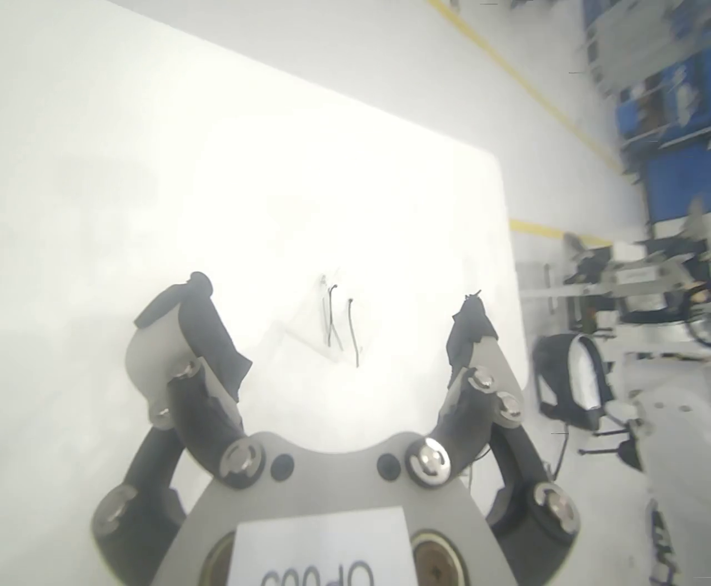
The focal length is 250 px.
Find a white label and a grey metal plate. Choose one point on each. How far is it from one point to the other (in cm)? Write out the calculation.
White label: pixel (322, 546), depth: about 4.7 cm
Grey metal plate: pixel (328, 478), depth: about 5.7 cm
Difference in the image plane: about 0.5 cm
Depth difference = 5.7 - 4.7 = 1.0 cm
Total distance = sqrt(difference in the image plane^2 + depth difference^2) = sqrt(0.5^2 + 1.0^2) = 1.1 cm
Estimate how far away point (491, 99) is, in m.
2.076
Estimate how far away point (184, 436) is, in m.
0.068
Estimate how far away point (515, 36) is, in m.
2.442
